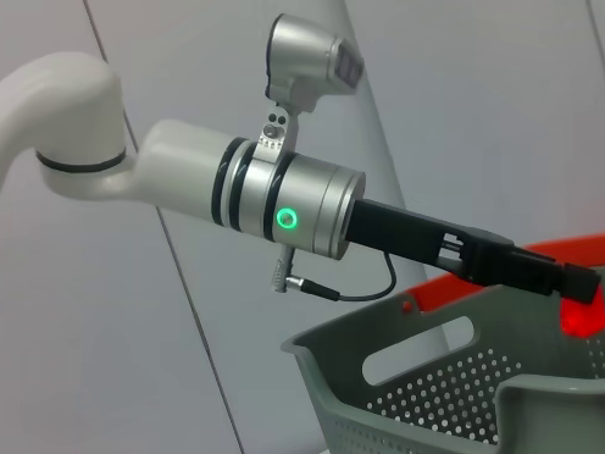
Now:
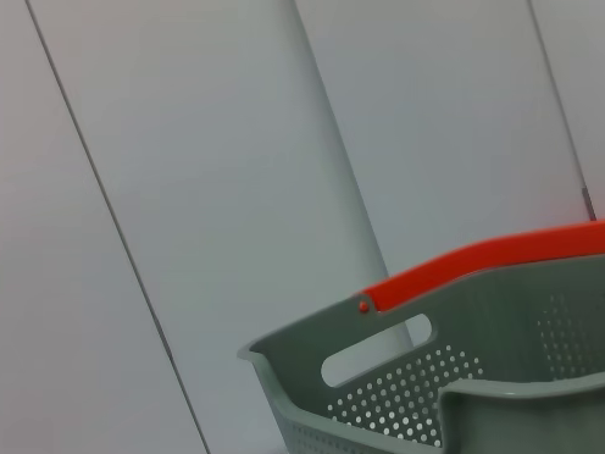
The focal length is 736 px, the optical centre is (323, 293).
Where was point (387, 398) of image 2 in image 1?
[427, 399]
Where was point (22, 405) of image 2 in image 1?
[63, 392]
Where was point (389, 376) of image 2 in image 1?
[430, 377]
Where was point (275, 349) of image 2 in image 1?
[318, 344]
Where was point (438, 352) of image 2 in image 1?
[480, 355]
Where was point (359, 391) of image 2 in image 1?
[399, 390]
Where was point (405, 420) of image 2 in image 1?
[444, 422]
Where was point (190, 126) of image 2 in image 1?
[237, 123]
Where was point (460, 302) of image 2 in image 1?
[504, 305]
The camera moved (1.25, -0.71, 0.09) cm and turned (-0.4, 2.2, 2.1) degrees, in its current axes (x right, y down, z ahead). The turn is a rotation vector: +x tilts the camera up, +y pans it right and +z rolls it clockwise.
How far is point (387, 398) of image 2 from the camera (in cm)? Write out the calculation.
Same point in image 1: (427, 399)
Lens distortion: small
Without the rotation = (427, 399) rotated by (0.4, -2.2, -2.1) degrees = (402, 390)
Disparity in x = 402 - 387 = 15 px
Pixels from centre = 402 - 323 = 79 px
Depth = (focal length · move right - pixels from centre · move ahead) / disparity = (736 · 1.25 - 79 · 0.09) / 15 = (920 - 7.11) / 15 = 912.89 / 15 = 60.9 cm
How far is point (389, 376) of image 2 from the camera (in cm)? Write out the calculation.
Same point in image 1: (430, 377)
Lens distortion: small
Without the rotation = (430, 377) rotated by (0.4, -2.2, -2.1) degrees = (404, 368)
Disparity in x = 404 - 389 = 15 px
Pixels from centre = 404 - 323 = 81 px
Depth = (focal length · move right - pixels from centre · move ahead) / disparity = (736 · 1.25 - 81 · 0.09) / 15 = (920 - 7.29) / 15 = 912.71 / 15 = 60.8 cm
